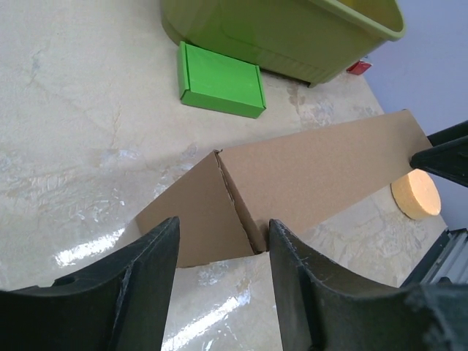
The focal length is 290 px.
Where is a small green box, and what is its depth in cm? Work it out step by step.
Location: (216, 82)
Endpoints: (178, 72), (262, 89)
Size in pixels = sqrt((262 - 178)^2 + (89 - 72)^2) = 86 px
Real size: about 12.9 cm
Depth = focal length * real size / size in pixels = 290 * 12.9 / 86 = 43.5 cm
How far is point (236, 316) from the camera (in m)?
0.318
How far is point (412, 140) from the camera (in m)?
0.285
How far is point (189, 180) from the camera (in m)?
0.190
